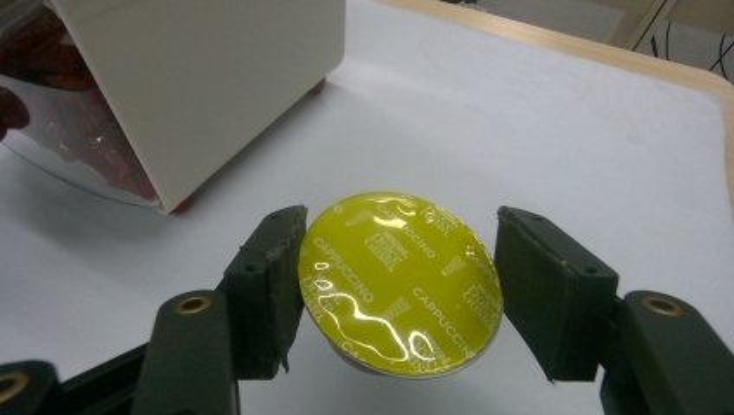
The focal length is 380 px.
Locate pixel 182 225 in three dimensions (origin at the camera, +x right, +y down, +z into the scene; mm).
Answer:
(-90, 9, 183)

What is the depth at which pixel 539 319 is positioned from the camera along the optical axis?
80 millimetres

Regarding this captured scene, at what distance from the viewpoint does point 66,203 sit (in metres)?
0.187

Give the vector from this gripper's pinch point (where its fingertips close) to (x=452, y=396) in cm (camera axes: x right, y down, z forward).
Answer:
(2.4, 6.6, 3.1)

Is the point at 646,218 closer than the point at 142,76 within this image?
No

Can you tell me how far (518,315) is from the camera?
88mm

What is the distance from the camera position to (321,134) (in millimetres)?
233

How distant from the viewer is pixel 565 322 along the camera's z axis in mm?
72

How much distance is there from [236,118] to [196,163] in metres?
0.029

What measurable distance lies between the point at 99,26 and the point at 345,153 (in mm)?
135

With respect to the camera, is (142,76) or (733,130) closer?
(142,76)

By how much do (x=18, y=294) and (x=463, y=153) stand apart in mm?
229

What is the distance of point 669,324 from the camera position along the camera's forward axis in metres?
0.060

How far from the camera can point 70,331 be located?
14.8cm

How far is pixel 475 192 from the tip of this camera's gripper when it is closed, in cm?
11.3

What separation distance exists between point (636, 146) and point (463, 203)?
14.0 cm

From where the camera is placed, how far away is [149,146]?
0.140 m

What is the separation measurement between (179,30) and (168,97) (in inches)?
0.95

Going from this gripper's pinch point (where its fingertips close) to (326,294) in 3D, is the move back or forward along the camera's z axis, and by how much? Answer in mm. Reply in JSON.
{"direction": "back", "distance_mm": 26}

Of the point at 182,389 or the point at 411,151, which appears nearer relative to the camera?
the point at 182,389

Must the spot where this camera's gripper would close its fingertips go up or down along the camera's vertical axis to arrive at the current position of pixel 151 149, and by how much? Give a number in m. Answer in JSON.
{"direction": "up", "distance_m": 0.028}

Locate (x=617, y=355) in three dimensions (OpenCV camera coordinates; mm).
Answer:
(45, 27, 67)

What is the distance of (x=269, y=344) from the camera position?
0.240 feet

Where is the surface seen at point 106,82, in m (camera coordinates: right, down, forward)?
(-0.081, -0.039, 0.116)

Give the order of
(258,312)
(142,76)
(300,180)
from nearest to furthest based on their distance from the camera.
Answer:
(258,312)
(142,76)
(300,180)

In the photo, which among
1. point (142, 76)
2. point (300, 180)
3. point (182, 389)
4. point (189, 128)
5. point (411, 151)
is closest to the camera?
point (182, 389)

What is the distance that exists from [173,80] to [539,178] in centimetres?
19.5
